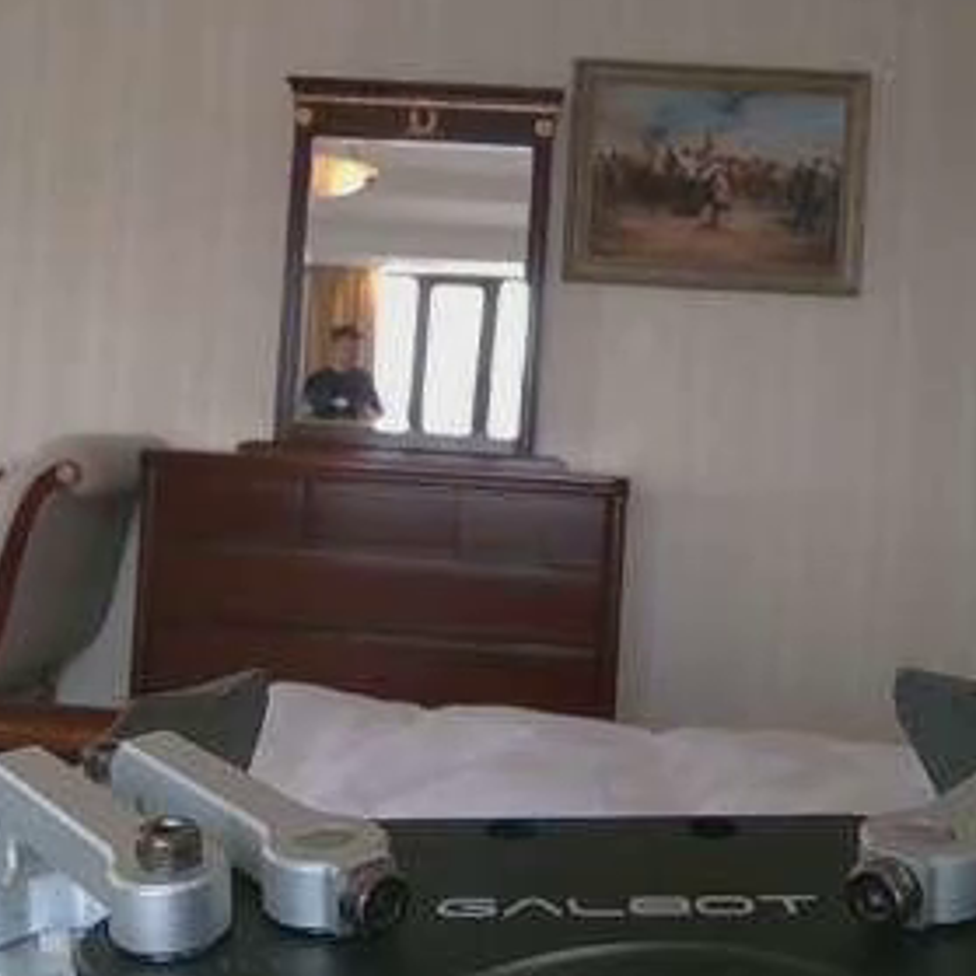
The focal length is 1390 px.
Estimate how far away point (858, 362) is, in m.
3.663
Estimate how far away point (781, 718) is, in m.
3.619
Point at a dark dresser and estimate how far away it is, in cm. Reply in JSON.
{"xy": [400, 575], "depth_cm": 320.9}
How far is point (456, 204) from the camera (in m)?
3.663
